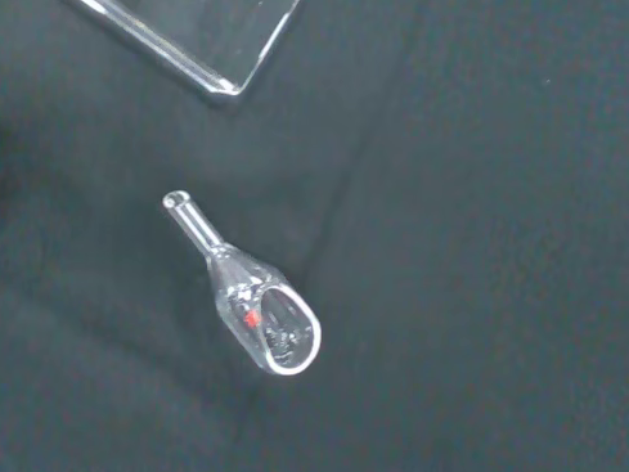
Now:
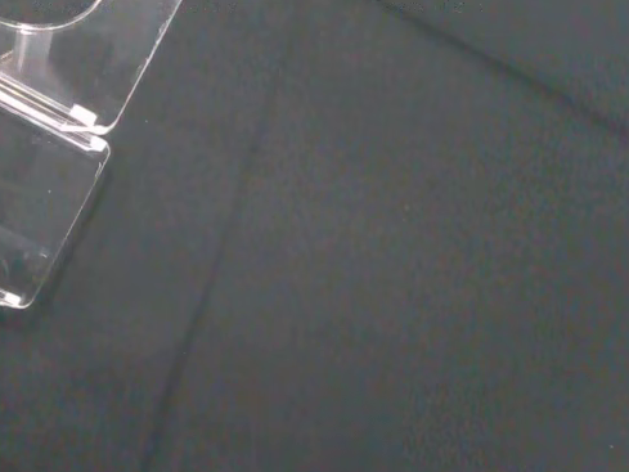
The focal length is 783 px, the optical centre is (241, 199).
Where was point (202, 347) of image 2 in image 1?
[372, 160]
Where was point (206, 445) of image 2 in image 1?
[369, 239]
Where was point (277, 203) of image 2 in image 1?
[442, 55]
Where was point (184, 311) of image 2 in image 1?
[359, 128]
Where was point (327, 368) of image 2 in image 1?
[473, 200]
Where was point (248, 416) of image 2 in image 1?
[405, 224]
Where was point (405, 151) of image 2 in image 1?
[555, 33]
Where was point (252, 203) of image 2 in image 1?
[422, 50]
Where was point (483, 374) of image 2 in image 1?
[603, 234]
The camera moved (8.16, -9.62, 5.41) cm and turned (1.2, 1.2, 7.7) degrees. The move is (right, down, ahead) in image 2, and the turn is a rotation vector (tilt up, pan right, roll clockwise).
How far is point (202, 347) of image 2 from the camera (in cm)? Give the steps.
In image 1: (372, 160)
Lens distortion: small
Without the rotation = (372, 160) rotated by (-1.2, -1.2, -7.7) degrees = (350, 160)
Shift in y = 160 - 347 = -187 px
Pixels from centre = 160 - 199 = -39 px
Depth = (focal length · move down - pixels from centre · move ahead) / shift = (783 · (-9.62) - (-39) · 5.41) / (-187) = (-7532.46 - (-210.99)) / (-187) = -7321.47 / (-187) = 39.2 cm
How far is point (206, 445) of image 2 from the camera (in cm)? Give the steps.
In image 1: (369, 239)
Lens distortion: small
Without the rotation = (369, 239) rotated by (-1.2, -1.2, -7.7) degrees = (358, 239)
Shift in y = 239 - 445 = -206 px
Pixels from centre = 239 - 199 = 40 px
Depth = (focal length · move down - pixels from centre · move ahead) / shift = (783 · (-9.62) - 40 · 5.41) / (-206) = (-7532.46 - 216.4) / (-206) = -7748.86 / (-206) = 37.6 cm
